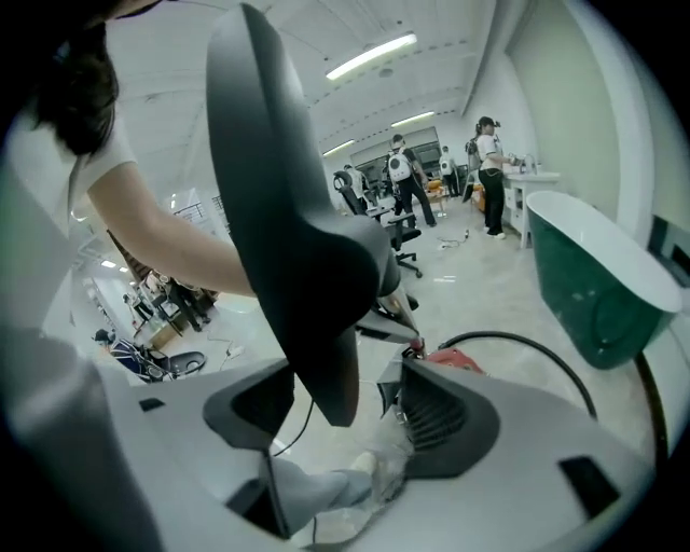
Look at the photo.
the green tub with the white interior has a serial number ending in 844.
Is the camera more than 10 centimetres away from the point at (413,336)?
Yes
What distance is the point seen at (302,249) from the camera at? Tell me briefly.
Roughly 7.5 centimetres.
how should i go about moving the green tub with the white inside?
hold it firmly by both ends and keep it level, ideally with someone helping, so it doesn't tip or get scratched.
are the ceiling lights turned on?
yes, the ceiling lights are on.
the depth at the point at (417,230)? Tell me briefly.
141.5 centimetres, roughly.
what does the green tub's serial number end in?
844
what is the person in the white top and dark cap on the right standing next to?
they're standing next to a white table or counter.
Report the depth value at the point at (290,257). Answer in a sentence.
Its depth is about 7.6 centimetres.
